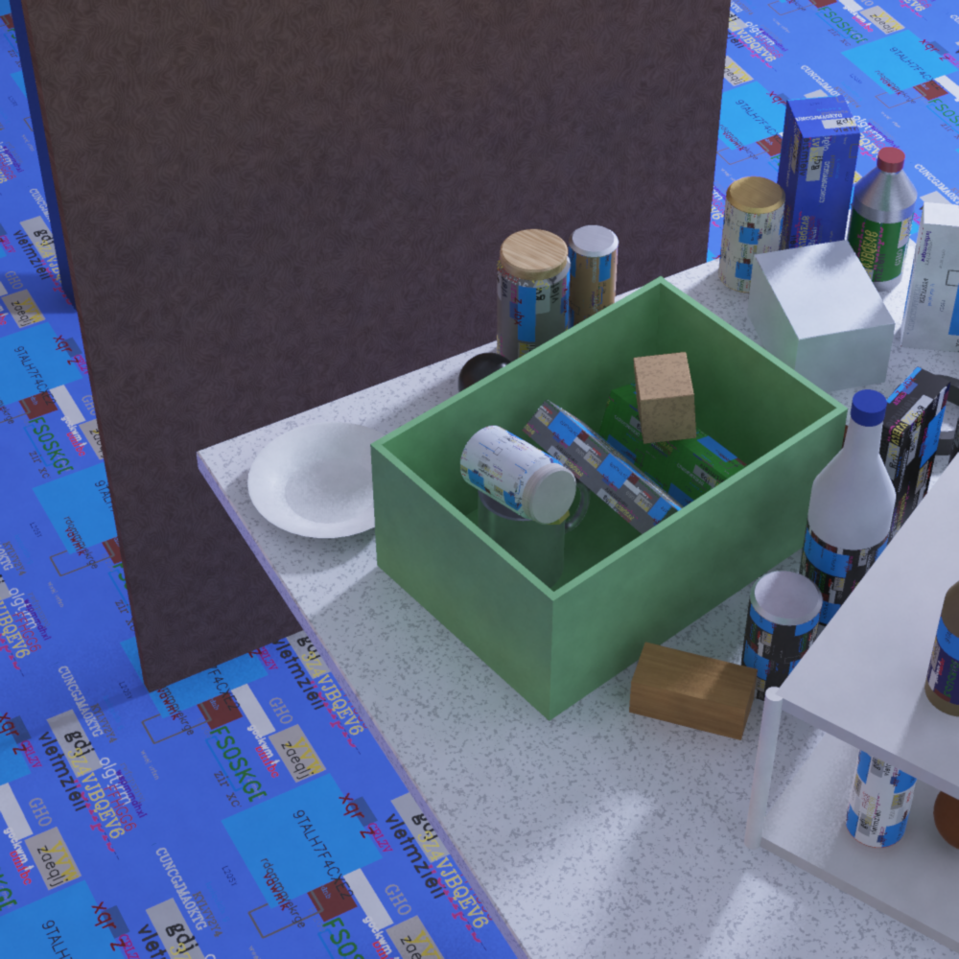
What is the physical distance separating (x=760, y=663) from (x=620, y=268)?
103.3 cm

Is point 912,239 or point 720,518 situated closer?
point 720,518

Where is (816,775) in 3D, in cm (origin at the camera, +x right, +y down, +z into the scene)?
(30.6, 26.9, 194.4)

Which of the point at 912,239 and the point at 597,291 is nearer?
the point at 597,291

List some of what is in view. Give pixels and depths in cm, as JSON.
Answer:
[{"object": "box", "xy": [600, 467], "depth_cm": 205.7}]

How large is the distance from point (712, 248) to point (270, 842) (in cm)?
139.7

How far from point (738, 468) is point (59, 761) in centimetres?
121.1

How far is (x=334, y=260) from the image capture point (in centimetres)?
263.4

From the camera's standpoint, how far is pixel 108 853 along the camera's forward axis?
2.798m

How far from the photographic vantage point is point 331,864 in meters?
2.784

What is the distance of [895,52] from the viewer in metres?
4.083

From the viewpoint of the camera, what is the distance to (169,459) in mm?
2713

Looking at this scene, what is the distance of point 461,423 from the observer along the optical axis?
2.093 metres

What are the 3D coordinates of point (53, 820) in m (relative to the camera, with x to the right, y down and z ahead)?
(-0.565, 0.452, 2.834)

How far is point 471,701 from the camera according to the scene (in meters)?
2.025

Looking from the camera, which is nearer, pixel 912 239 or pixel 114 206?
pixel 114 206

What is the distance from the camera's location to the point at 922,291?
231.5cm

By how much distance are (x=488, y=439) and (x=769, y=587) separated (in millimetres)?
298
